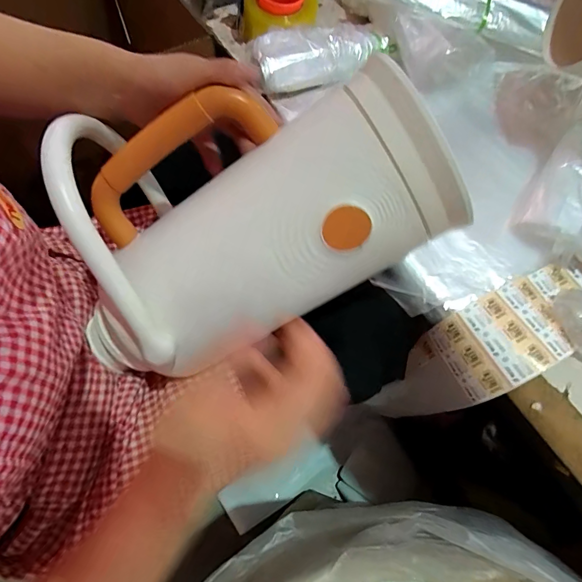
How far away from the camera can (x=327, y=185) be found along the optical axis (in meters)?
0.286

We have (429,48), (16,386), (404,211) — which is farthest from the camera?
(429,48)

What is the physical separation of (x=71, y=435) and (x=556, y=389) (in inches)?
19.97

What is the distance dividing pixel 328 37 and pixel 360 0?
0.160m

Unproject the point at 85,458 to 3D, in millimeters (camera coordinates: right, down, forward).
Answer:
(-201, 164, 369)

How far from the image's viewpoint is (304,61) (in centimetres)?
60.1

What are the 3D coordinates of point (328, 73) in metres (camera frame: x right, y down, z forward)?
(0.060, -0.349, 0.607)

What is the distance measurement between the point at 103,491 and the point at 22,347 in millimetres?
187

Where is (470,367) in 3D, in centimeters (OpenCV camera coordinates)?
(21.1, 9.0, 44.4)

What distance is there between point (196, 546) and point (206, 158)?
890 mm

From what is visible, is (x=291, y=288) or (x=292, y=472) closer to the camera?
(x=291, y=288)

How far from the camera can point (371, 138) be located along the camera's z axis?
11.07 inches

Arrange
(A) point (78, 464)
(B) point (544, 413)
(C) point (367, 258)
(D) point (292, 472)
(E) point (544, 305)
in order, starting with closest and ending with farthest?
1. (C) point (367, 258)
2. (A) point (78, 464)
3. (B) point (544, 413)
4. (E) point (544, 305)
5. (D) point (292, 472)

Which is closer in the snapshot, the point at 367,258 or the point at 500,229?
the point at 367,258

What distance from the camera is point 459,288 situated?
46.0 centimetres

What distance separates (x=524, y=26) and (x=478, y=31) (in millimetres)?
72

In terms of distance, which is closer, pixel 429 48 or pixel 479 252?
pixel 479 252

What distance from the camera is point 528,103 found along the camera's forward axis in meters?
0.585

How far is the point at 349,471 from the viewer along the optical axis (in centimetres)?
96.3

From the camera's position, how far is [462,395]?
470 mm

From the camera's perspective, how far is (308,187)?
11.58 inches

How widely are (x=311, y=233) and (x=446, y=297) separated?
240mm

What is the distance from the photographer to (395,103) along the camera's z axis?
0.274m
